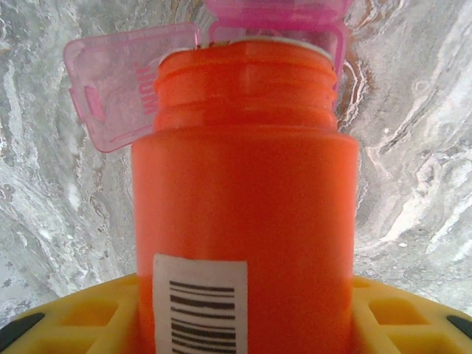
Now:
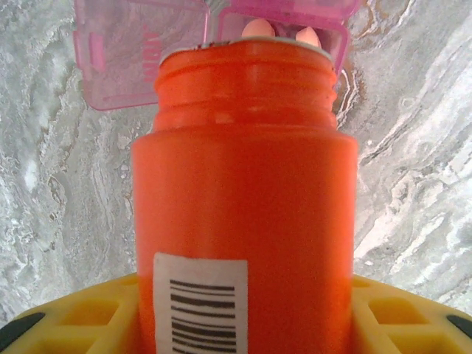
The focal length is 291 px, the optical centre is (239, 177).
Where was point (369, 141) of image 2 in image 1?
[386, 130]
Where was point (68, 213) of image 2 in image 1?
[113, 225]
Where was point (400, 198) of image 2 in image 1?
[426, 181]
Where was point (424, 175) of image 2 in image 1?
[449, 155]
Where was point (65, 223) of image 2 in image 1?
[112, 234]
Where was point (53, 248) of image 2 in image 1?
[107, 256]
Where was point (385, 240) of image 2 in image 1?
[416, 222]
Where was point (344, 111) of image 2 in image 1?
[354, 103]
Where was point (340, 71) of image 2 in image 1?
[344, 64]
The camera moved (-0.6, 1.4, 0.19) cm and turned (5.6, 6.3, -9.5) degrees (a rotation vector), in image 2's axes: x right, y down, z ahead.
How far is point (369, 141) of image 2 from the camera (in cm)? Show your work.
In image 1: (386, 130)
Lens distortion: small
Without the rotation = (386, 130) rotated by (-5.6, -6.3, 9.5) degrees = (350, 181)
Disparity in y = 181 − 141 = 40 px
Pixels from centre = 181 − 177 = 4 px
Depth = (focal length × move down − pixels from centre × move ahead) / disparity = (291 × 1.4 − 4 × 0.19) / 40 = (407.4 − 0.76) / 40 = 406.64 / 40 = 10.2 cm
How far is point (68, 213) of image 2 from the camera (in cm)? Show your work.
In image 1: (113, 225)
Lens distortion: small
Without the rotation = (113, 225) rotated by (-5.6, -6.3, 9.5) degrees = (61, 232)
Disparity in y = 232 − 213 = 19 px
Pixels from centre = 232 − 177 = 55 px
Depth = (focal length × move down − pixels from centre × move ahead) / disparity = (291 × 1.4 − 55 × 0.19) / 19 = (407.4 − 10.45) / 19 = 396.95 / 19 = 20.9 cm
